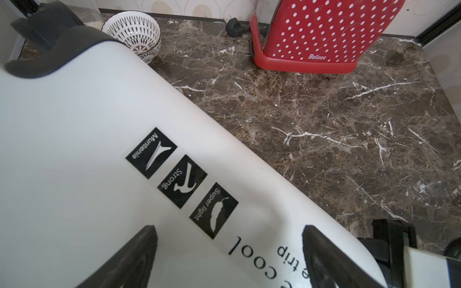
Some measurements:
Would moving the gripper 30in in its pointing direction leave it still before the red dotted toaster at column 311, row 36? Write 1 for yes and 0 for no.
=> 0
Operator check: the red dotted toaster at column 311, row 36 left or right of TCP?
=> right
